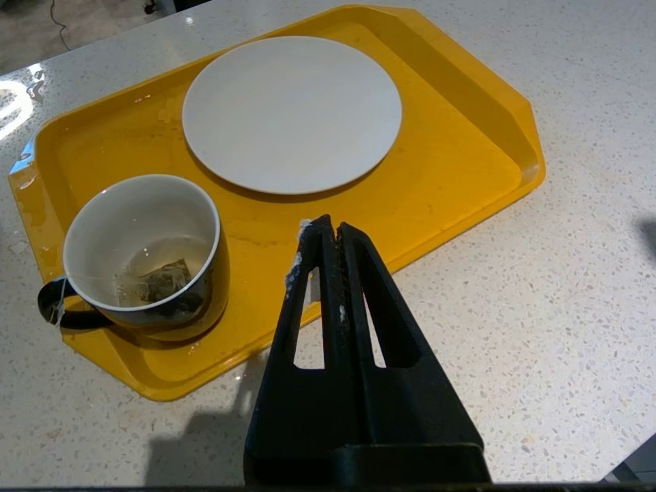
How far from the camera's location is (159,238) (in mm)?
304

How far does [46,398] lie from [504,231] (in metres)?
0.371

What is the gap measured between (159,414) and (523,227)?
0.318 meters

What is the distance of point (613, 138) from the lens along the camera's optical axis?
44.2 centimetres

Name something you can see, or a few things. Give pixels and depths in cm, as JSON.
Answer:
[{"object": "mug", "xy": [149, 259], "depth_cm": 30.7}, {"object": "yellow tray", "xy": [457, 157], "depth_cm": 41.9}]

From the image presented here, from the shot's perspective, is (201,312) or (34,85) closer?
(201,312)

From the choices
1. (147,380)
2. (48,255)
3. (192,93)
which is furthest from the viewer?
(192,93)

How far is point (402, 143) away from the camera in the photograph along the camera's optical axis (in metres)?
0.424

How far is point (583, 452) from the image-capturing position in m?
0.298

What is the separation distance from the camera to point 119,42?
19.11 inches

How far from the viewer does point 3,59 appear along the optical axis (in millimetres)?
1712

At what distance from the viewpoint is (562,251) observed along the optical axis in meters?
0.375

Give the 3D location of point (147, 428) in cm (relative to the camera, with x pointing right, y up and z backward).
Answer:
(-12.0, -12.2, -28.6)

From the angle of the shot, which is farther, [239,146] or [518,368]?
[239,146]

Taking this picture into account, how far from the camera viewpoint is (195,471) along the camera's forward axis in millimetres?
276

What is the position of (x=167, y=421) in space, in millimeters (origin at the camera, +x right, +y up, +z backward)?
(-108, -117, -289)

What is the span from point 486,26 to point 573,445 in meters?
0.438

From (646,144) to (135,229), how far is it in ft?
1.505
